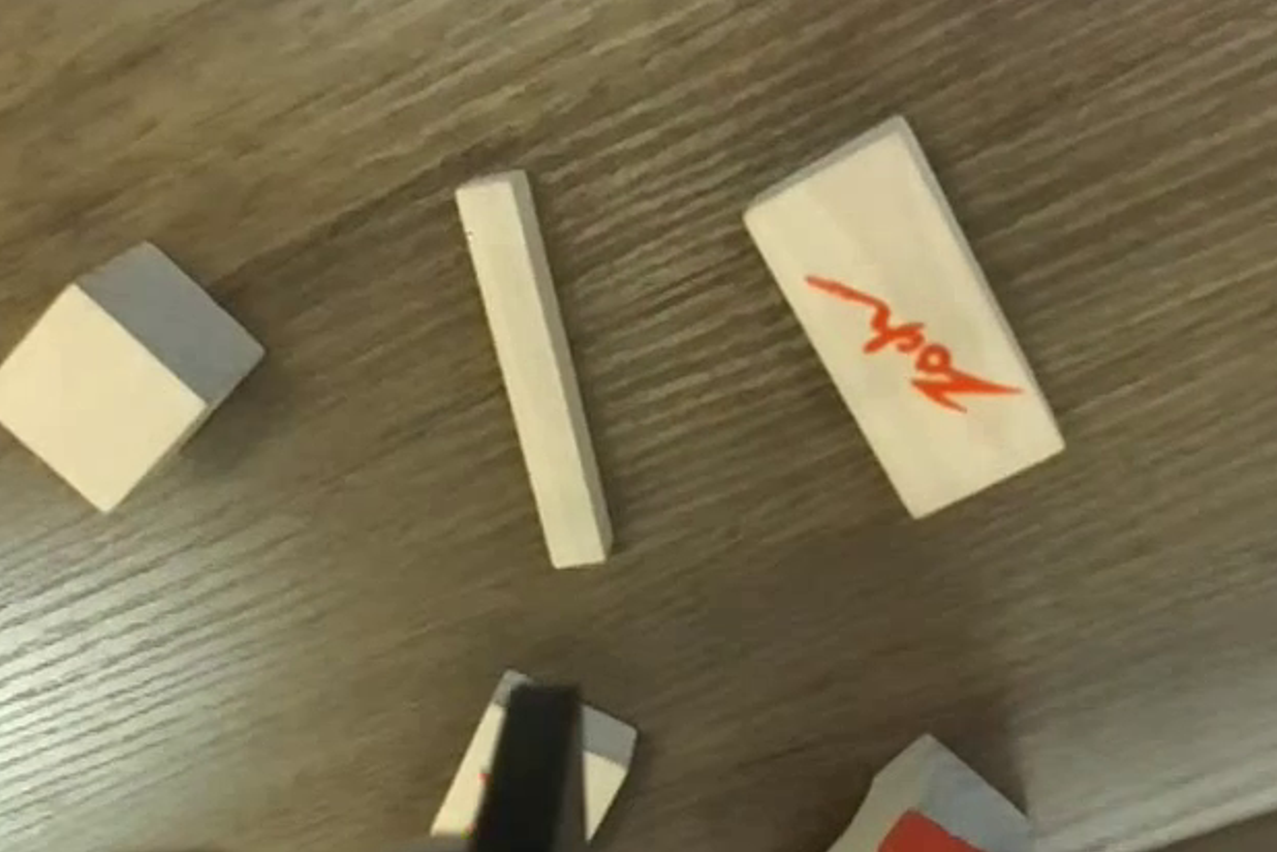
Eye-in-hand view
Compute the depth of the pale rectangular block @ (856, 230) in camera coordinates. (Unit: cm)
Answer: About 23.6 cm from the camera.
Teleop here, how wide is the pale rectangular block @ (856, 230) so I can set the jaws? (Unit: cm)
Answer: Close to 2.8 cm.
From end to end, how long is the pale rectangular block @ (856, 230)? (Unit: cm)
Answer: Roughly 5.9 cm.
